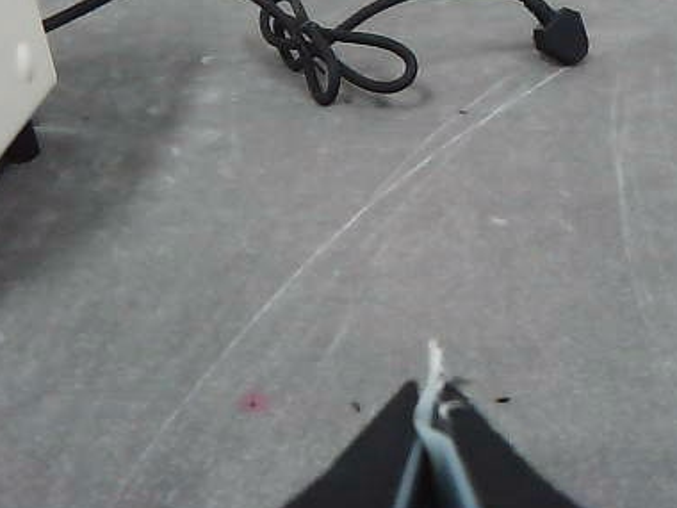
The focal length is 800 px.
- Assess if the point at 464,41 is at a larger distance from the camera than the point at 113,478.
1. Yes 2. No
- 1
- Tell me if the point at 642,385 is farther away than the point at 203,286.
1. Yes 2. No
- 2
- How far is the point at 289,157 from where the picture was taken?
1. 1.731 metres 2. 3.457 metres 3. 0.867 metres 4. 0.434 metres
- 4
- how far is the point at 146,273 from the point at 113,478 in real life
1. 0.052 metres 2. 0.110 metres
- 2
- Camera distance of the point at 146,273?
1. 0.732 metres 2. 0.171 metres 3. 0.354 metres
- 3
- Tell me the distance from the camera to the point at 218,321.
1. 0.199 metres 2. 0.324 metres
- 2
